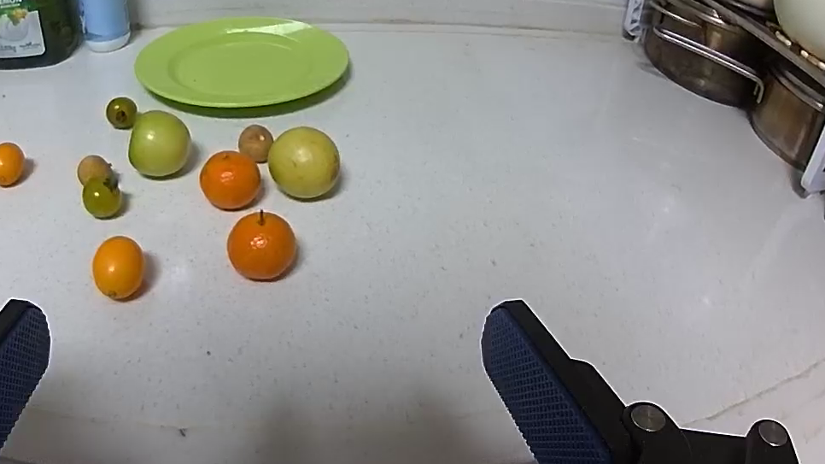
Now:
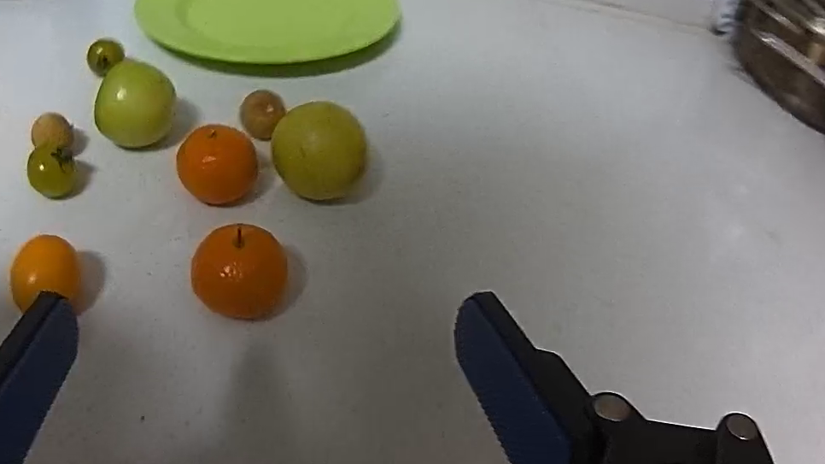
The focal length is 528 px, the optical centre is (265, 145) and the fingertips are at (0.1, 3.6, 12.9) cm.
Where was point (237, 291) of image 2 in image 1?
[263, 256]
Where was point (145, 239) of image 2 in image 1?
[182, 238]
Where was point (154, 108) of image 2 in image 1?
[176, 145]
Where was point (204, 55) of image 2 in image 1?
[198, 104]
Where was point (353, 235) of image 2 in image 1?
[336, 220]
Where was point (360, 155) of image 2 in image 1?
[335, 162]
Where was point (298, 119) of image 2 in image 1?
[286, 141]
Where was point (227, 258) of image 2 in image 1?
[255, 233]
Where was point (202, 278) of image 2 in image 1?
[237, 249]
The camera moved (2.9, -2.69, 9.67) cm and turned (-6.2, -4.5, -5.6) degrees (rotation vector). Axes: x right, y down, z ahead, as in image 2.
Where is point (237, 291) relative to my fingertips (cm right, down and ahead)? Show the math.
Same point in image 1: (263, 256)
Lens distortion: small
Without the rotation = (263, 256) rotated by (6.2, 4.5, 5.6) degrees = (296, 199)
Disparity in y = 199 - 291 = -92 px
Pixels from centre = 199 - 145 = 54 px
Depth = (focal length * move down - pixels from centre * move ahead) / disparity = (528 * (-2.69) - 54 * 9.67) / (-92) = (-1420.32 - 522.18) / (-92) = -1942.5 / (-92) = 21.1 cm
Right of the camera: about -1.1 cm
Down from the camera: about 6.0 cm
Offset = (right, down, depth) - fingertips = (-1.1, 6.0, 21.1) - (0.1, 3.6, 12.9) = (-1.2, 2.4, 8.2) cm
Is that point where the fingertips would close? no
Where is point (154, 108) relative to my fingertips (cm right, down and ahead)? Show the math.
Same point in image 1: (176, 145)
Lens distortion: small
Without the rotation = (176, 145) rotated by (6.2, 4.5, 5.6) degrees = (221, 81)
Disparity in x = 221 - 154 = 67 px
Pixels from centre = 221 - 265 = -44 px
Depth = (focal length * move right - pixels from centre * move ahead) / disparity = (528 * 2.9 - (-44) * 9.67) / 67 = (1531.2 - (-425.48)) / 67 = 1956.68 / 67 = 29.2 cm
Right of the camera = (x - centre x) * depth / focal length = (154 - 265) * 29.2 / 528 = -6.1 cm
Down from the camera = (y - centre y) * depth / focal length = (108 - 145) * 29.2 / 528 = -2.0 cm
Offset = (right, down, depth) - fingertips = (-6.1, -2.0, 29.2) - (0.1, 3.6, 12.9) = (-6.2, -5.6, 16.3) cm
Is that point where the fingertips would close? no
